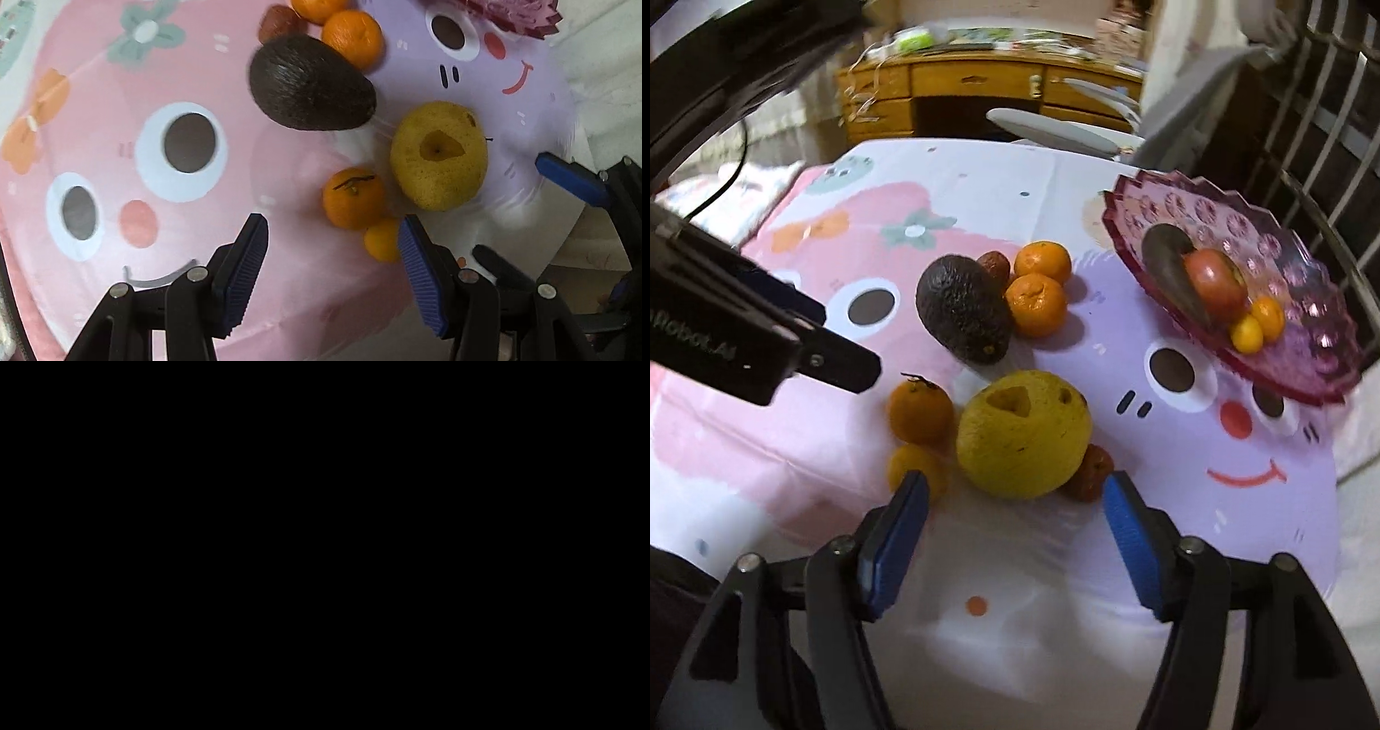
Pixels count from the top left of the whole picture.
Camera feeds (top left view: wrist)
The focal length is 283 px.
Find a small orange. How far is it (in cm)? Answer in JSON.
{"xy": [382, 240], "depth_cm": 16.9}
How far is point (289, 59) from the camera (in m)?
0.141
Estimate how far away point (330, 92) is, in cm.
15.0
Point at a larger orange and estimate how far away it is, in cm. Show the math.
Location: (353, 199)
Endpoints: (324, 211), (384, 187)
Size in the image = √((384 − 324)² + (211 − 187)²) = 65 px
Actual size ≈ 3.9 cm
Depth = focal length × actual size / size in the image = 283 × 3.9 / 65 = 17.0 cm
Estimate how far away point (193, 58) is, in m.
0.182
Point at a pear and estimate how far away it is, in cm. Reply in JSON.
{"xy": [438, 154], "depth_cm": 16.0}
